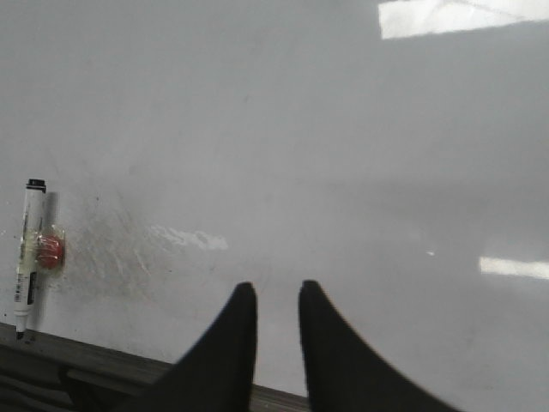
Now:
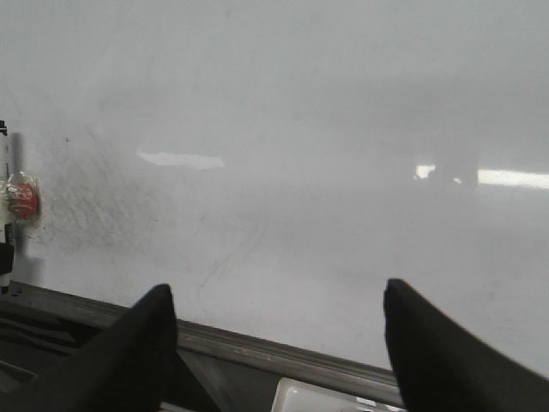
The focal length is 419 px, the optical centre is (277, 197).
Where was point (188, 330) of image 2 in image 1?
hidden
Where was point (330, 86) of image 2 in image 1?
[327, 157]
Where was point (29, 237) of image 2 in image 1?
[50, 286]
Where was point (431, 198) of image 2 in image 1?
[413, 252]
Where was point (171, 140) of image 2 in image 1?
[190, 199]
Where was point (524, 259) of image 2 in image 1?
[494, 308]
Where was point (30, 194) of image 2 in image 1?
[57, 245]
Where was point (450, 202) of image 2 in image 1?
[429, 256]
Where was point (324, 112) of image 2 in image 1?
[322, 178]
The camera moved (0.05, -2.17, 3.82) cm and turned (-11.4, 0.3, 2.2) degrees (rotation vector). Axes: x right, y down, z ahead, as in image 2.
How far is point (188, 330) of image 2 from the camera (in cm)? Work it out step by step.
Same point in image 1: hidden, so can't triangulate
Depth ~ 29.9 cm
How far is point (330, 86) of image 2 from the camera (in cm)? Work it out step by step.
Same point in image 1: (327, 157)
Lens distortion: small
Corrected for the turn = (327, 157) rotated by (11.4, -0.3, -2.2) degrees = (323, 68)
Disparity in y = 68 - 86 = -18 px
Pixels from centre = 68 - 197 = -129 px
Depth = (focal length * move down - pixels from centre * move ahead) / disparity = (419 * (-2.17) - (-129) * 3.82) / (-18) = (-909.23 - (-492.78)) / (-18) = -416.45 / (-18) = 23.1 cm
